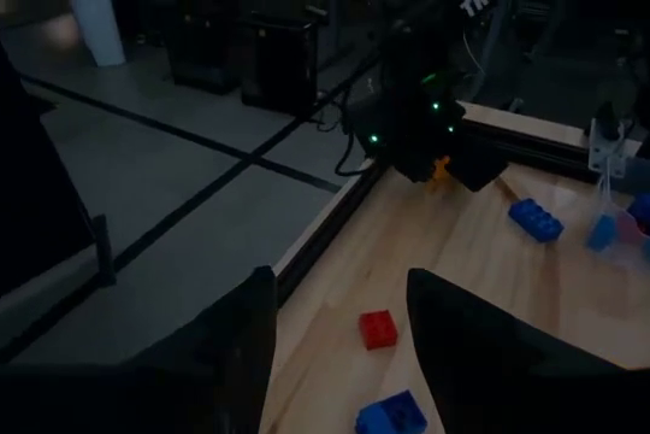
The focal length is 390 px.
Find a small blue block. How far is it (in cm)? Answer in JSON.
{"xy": [604, 230], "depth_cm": 48.7}
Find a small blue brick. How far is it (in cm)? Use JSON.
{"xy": [543, 227], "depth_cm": 51.4}
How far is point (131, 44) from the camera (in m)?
3.42
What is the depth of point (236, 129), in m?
2.40
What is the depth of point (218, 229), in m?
1.74
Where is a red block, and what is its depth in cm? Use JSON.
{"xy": [377, 324], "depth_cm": 40.1}
